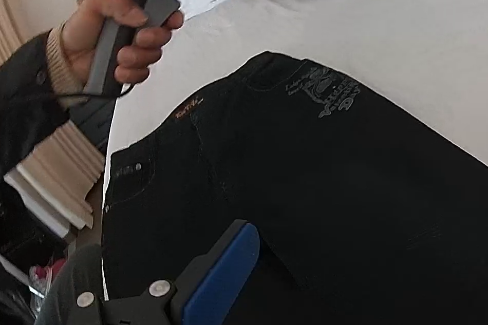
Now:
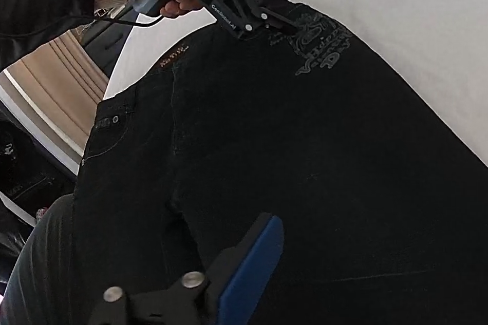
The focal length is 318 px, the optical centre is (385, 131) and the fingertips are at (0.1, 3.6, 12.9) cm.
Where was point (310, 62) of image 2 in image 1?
[329, 107]
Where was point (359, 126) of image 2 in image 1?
[385, 151]
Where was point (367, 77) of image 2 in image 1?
[381, 115]
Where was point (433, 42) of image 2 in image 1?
[422, 84]
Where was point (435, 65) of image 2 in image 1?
[427, 100]
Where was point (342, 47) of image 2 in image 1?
[354, 93]
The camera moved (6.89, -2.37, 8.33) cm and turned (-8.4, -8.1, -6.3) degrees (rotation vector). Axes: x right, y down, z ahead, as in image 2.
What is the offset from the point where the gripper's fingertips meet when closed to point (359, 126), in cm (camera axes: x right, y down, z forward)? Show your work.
In image 1: (385, 151)
Lens distortion: small
Corrected for the turn = (385, 151) rotated by (8.4, 8.1, 6.3) degrees = (431, 107)
Disparity in x = 431 − 359 = 72 px
Pixels from centre = 431 − 385 = 46 px
Depth = (focal length × move right − pixels from centre × move ahead) / disparity = (318 × 6.89 − 46 × 8.33) / 72 = (2191.02 − 383.18) / 72 = 1807.84 / 72 = 25.1 cm
Right of the camera = (x − centre x) × depth / focal length = (359 − 385) × 25.1 / 318 = -2.1 cm
Down from the camera = (y − centre y) × depth / focal length = (126 − 131) × 25.1 / 318 = -0.4 cm
From the fingertips = (right, down, depth) − fingertips = (-2.1, -0.4, 25.1) − (0.1, 3.6, 12.9) = (-2.2, -4.0, 12.2) cm
Between the fingers? no
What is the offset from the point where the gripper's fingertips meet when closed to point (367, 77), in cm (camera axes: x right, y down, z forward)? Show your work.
In image 1: (381, 115)
Lens distortion: small
Corrected for the turn = (381, 115) rotated by (8.4, 8.1, 6.3) degrees = (431, 69)
Disparity in x = 431 − 367 = 64 px
Pixels from centre = 431 − 385 = 46 px
Depth = (focal length × move right − pixels from centre × move ahead) / disparity = (318 × 6.89 − 46 × 8.33) / 64 = (2191.02 − 383.18) / 64 = 1807.84 / 64 = 28.2 cm
Right of the camera = (x − centre x) × depth / focal length = (367 − 385) × 28.2 / 318 = -1.6 cm
Down from the camera = (y − centre y) × depth / focal length = (77 − 131) × 28.2 / 318 = -4.8 cm
From the fingertips = (right, down, depth) − fingertips = (-1.6, -4.8, 28.2) − (0.1, 3.6, 12.9) = (-1.7, -8.4, 15.3) cm
Between the fingers? no
